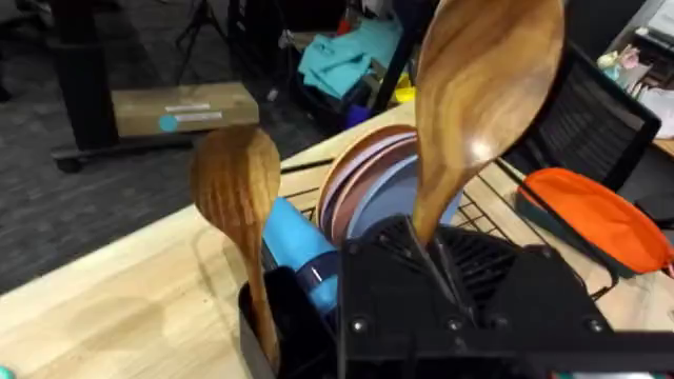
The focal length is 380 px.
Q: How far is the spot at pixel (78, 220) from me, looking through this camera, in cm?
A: 136.4 centimetres.
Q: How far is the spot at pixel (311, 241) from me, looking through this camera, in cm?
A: 39.5 centimetres.
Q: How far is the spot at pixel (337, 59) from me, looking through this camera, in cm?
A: 188.7 centimetres.
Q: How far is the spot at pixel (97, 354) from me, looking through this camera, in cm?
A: 35.7 centimetres.
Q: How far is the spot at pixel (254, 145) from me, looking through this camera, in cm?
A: 27.6 centimetres.
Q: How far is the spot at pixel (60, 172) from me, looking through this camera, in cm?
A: 148.2 centimetres.
